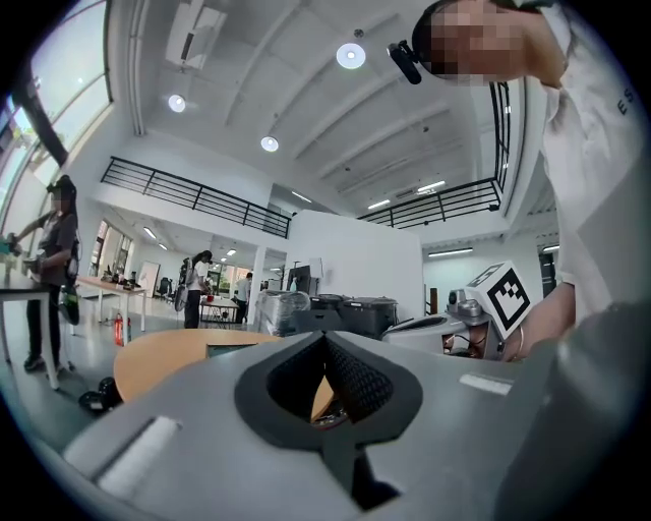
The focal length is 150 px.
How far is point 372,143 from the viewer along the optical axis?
428.5 cm

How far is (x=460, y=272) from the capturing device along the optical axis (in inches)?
132.00

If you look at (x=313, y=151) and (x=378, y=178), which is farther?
(x=378, y=178)

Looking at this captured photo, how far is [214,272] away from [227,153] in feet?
19.777

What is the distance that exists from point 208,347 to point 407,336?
2.344ft

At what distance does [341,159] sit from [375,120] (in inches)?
74.40

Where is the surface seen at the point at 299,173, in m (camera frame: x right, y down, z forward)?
(-1.052, -3.465, 5.737)

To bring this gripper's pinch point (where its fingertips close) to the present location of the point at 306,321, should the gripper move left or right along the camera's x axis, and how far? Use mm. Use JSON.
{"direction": "left", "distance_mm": 160}

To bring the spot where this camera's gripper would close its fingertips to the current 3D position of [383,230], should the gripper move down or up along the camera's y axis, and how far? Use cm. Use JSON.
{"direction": "up", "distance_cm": 53.7}

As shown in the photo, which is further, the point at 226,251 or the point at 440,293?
the point at 226,251

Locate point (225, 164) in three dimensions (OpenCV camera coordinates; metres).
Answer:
(-3.156, -2.977, 3.891)

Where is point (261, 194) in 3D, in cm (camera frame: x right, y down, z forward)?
(-215.8, -216.9, 478.8)

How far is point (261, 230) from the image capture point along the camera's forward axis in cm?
457.3

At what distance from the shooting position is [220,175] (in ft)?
12.443

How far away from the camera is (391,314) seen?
1.533m

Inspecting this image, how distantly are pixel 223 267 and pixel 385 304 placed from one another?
8.685 meters

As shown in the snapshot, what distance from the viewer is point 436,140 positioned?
11.913ft

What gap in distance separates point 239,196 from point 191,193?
1.409 m

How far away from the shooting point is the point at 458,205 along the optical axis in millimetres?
3077

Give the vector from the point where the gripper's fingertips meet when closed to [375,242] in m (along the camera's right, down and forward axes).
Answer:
(0.868, -0.330, 2.480)

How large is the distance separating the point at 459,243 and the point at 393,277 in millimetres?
3049

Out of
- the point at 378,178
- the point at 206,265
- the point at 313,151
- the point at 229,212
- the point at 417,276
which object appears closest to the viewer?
the point at 417,276

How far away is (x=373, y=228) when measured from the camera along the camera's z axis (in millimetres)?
2678

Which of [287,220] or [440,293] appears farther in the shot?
[287,220]

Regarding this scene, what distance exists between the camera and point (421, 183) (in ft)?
18.625

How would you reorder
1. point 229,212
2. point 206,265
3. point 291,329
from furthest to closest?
point 229,212
point 206,265
point 291,329

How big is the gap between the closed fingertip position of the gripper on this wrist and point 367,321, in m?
1.586
